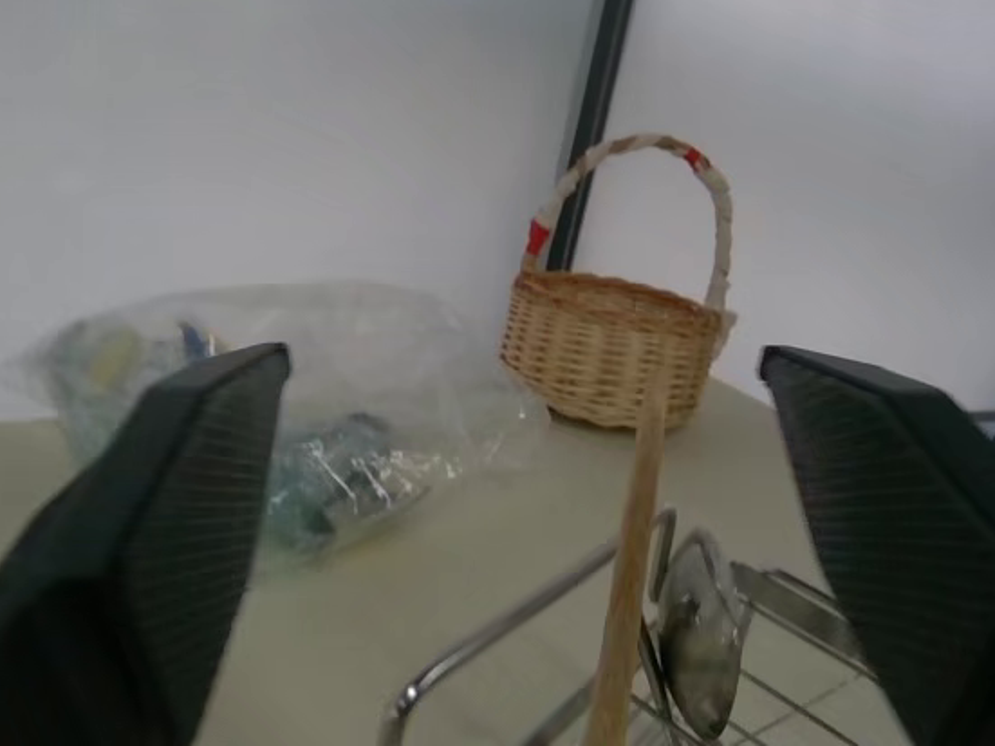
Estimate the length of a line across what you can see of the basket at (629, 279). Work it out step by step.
Physical span ≈ 20.1 cm
Endpoints: (525, 249), (725, 308)
Span in the image = sqrt((725 - 525)^2 + (308 - 249)^2) = 209 px
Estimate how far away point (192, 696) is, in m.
0.071
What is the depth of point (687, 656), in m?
0.169
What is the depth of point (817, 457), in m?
0.089
